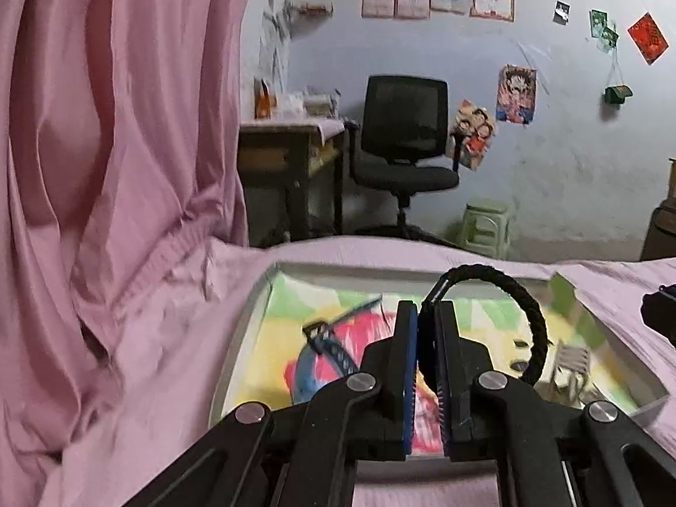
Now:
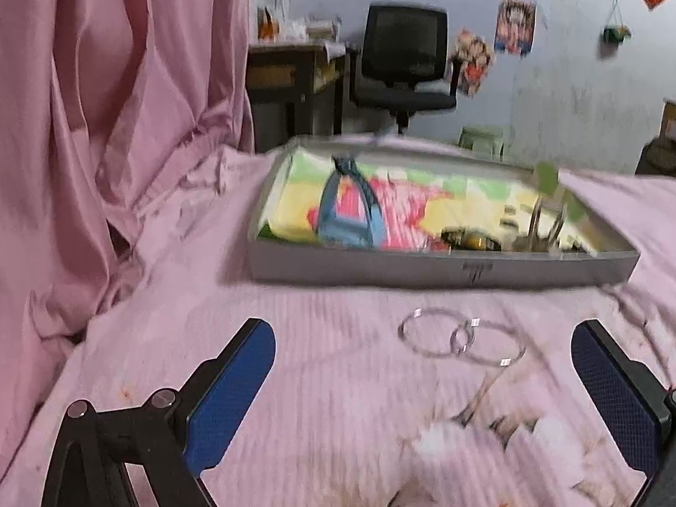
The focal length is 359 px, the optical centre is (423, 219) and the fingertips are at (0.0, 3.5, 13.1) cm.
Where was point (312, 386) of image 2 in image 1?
out of view
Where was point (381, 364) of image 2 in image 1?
out of view
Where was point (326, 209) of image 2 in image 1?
[304, 371]
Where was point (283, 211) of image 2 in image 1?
[257, 365]
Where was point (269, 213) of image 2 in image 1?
[240, 369]
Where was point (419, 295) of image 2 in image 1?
[414, 492]
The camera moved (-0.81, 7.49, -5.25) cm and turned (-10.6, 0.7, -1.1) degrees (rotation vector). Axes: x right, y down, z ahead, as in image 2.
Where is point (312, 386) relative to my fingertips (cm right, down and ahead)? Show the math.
Same point in image 1: out of view, so can't triangulate
Depth ≈ 15.1 cm
Right of the camera ≈ -5.3 cm
Down from the camera ≈ 7.9 cm
Offset = (right, down, depth) - fingertips = (-5.3, 7.9, 15.1) - (0.0, 3.5, 13.1) = (-5.3, 4.4, 2.0) cm
Between the fingers? no
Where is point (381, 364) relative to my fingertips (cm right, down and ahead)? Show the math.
Same point in image 1: out of view, so can't triangulate
Depth ≈ 17.4 cm
Right of the camera ≈ -2.2 cm
Down from the camera ≈ 7.5 cm
Offset = (right, down, depth) - fingertips = (-2.2, 7.5, 17.4) - (0.0, 3.5, 13.1) = (-2.2, 4.0, 4.3) cm
Between the fingers? no
